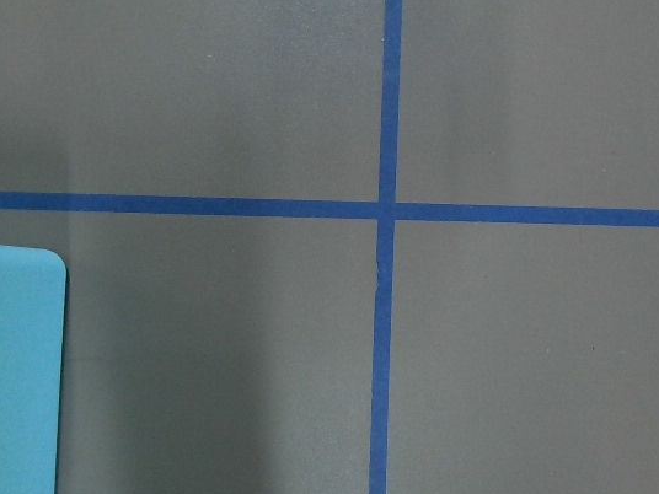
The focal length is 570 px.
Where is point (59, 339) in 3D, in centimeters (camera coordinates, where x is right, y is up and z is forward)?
(-15.7, -5.4, 33.6)

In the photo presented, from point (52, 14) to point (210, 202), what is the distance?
14.4 centimetres

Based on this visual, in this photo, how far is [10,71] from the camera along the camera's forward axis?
0.34 meters

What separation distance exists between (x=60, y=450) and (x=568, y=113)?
0.37 meters

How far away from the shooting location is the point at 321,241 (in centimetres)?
34.3

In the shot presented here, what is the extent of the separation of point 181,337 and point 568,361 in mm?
237

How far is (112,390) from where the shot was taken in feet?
1.13

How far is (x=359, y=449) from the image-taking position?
0.34 metres

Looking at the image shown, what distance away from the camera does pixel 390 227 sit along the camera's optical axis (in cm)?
34.2

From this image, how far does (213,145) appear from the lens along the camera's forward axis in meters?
0.34

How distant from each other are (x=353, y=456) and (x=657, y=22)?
1.061 feet

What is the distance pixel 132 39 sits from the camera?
0.34 meters

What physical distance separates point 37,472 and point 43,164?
176mm

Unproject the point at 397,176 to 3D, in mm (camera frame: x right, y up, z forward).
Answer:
(41, 43, 341)

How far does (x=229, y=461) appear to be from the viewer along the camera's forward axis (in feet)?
1.13

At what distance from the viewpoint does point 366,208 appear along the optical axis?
34.2cm

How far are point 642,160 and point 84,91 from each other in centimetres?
33.9

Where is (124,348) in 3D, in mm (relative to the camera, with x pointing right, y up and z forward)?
(-122, -61, 344)
